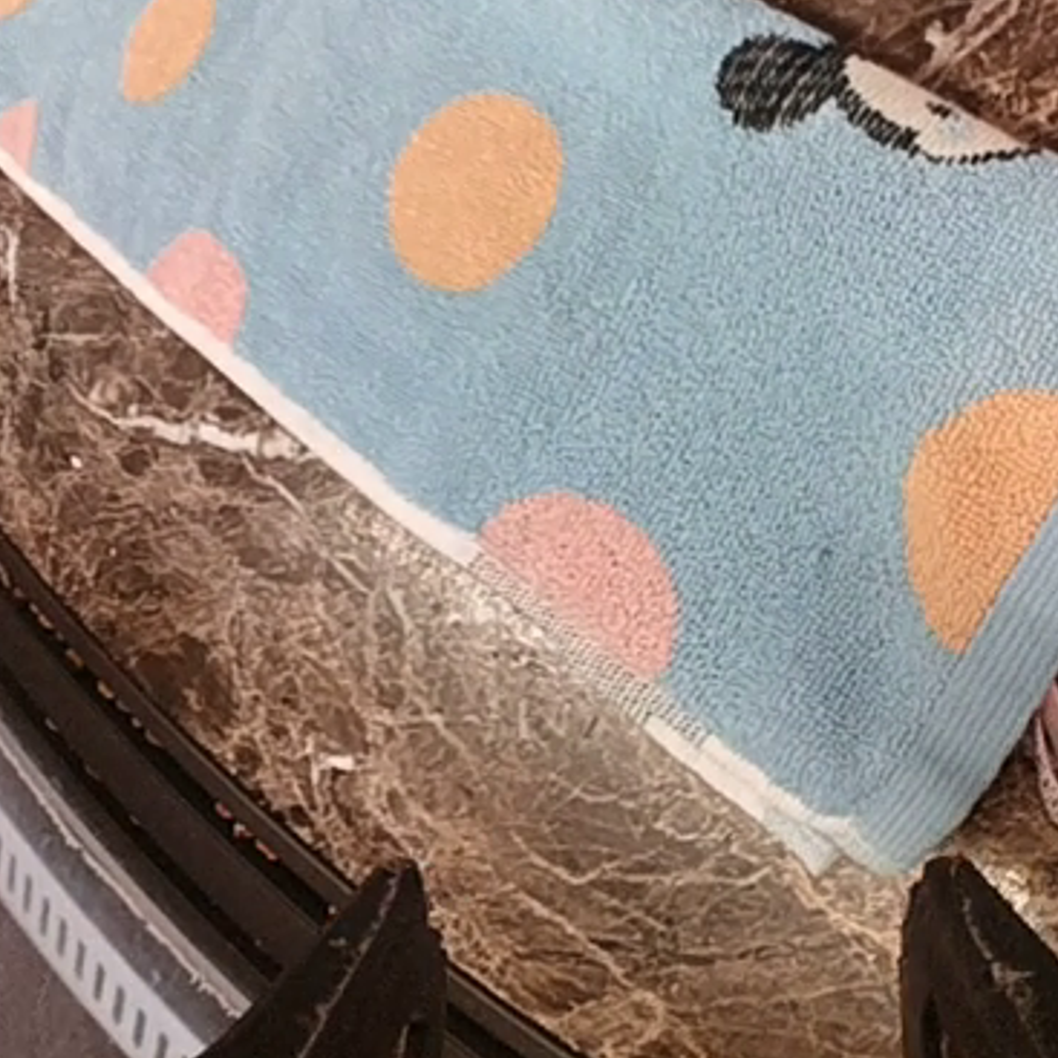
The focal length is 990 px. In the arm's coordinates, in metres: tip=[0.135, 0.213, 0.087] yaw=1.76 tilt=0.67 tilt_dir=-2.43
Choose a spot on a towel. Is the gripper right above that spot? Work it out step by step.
Towel: at (794, 379)
Going straight down, the gripper lands at: (826, 763)
Offset right in the picture ≈ -0.005 m
Offset up in the picture ≈ 0.066 m
Picture right, in the arm's axes = (cos(yaw), sin(yaw)) = (cos(1.76), sin(1.76)) = (-0.188, 0.982)
Picture up, in the arm's axes = (-sin(yaw), cos(yaw)) = (-0.982, -0.188)
Move = offset right × picture right + offset up × picture up = -0.005 × (-0.188, 0.982) + 0.066 × (-0.982, -0.188) = (-0.064, -0.017) m
Target = tip + move = (0.135, 0.213) + (-0.064, -0.017) = (0.071, 0.196) m
Distance to move = √((-0.064)² + (-0.017)²) = 0.066 m
Lined up (within 0.02 m)? 0.066 ≥ 0.02, so no
